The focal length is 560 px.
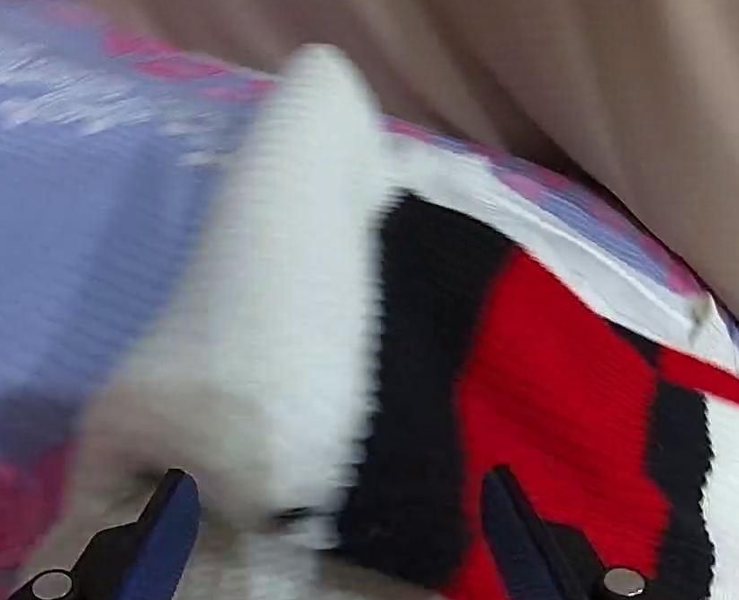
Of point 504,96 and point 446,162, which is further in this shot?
point 504,96

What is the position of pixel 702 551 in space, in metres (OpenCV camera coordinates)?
(0.143, 0.103, 0.185)

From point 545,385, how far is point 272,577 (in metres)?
0.110

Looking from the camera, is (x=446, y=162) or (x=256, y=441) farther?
(x=446, y=162)

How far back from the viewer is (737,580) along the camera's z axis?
187 mm

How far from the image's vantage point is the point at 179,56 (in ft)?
0.987

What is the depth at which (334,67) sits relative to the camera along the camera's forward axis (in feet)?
0.689

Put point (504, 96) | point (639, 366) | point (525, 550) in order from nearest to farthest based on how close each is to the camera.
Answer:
point (525, 550) < point (639, 366) < point (504, 96)

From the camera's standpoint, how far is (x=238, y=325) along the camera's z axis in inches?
5.38

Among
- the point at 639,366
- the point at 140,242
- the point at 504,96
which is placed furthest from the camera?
the point at 504,96

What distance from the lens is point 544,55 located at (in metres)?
0.275

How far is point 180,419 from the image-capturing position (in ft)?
0.411

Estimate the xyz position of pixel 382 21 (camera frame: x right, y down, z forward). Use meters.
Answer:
(0.009, -0.166, 0.299)

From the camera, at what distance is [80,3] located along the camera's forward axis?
29.9 centimetres

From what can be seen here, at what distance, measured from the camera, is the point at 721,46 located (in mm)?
212

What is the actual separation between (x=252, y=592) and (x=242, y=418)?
50mm

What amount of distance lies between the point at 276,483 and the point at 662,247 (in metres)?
0.334

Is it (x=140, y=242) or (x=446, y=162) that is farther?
(x=446, y=162)

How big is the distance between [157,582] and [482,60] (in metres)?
0.319

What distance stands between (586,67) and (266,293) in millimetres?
226

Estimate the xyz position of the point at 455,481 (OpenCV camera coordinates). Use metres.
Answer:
(0.026, 0.054, 0.158)

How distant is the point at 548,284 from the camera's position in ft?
0.675

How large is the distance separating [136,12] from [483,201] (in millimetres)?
260
